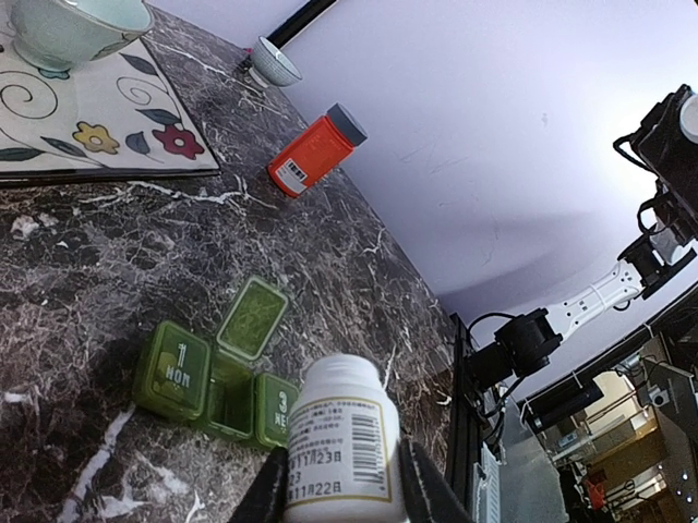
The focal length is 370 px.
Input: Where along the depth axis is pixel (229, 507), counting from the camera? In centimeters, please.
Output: 14.2 cm
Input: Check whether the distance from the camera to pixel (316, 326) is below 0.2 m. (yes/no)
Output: No
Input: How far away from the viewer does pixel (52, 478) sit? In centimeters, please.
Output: 9.0 cm
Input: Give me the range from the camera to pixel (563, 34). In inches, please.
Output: 22.6 in
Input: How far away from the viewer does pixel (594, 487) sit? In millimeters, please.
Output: 2652 mm
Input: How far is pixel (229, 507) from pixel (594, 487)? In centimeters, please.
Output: 418.8 cm
